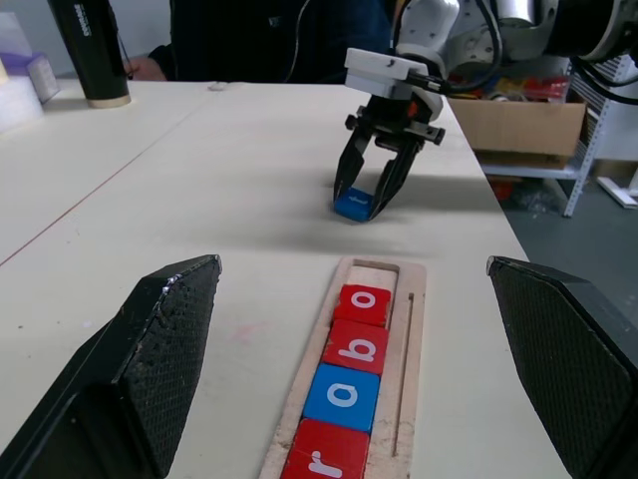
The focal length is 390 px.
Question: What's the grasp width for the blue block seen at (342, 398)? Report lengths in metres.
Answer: It's about 0.031 m across.

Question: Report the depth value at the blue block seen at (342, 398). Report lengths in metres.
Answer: Roughly 0.188 m from the viewpoint.

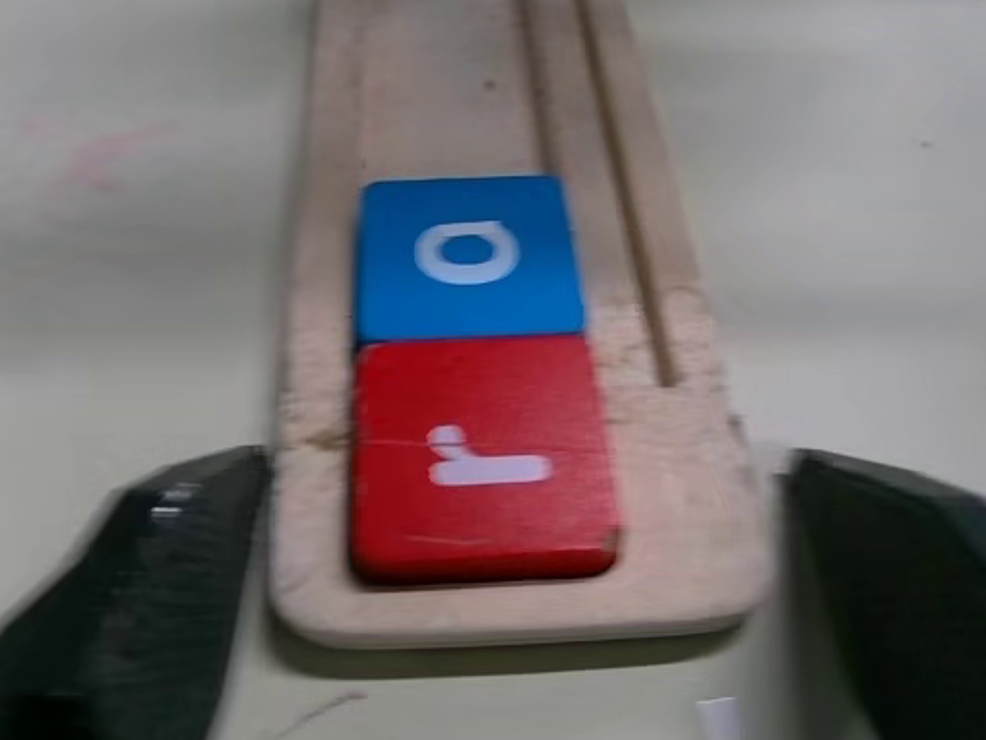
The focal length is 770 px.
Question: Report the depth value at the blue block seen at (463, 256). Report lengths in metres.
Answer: Roughly 0.103 m from the viewpoint.

